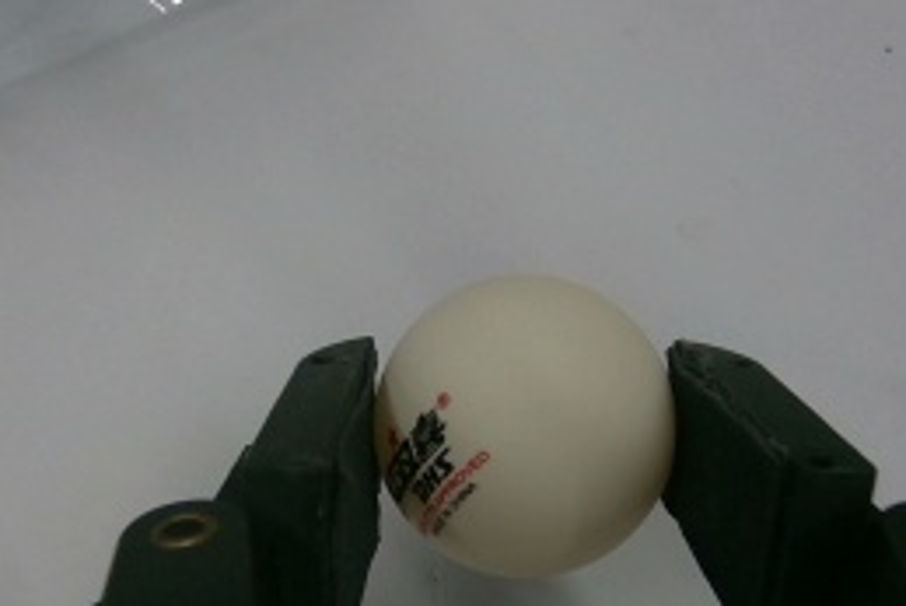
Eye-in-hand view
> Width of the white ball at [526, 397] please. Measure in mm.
around 34 millimetres
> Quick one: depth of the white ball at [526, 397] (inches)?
around 3.0 inches
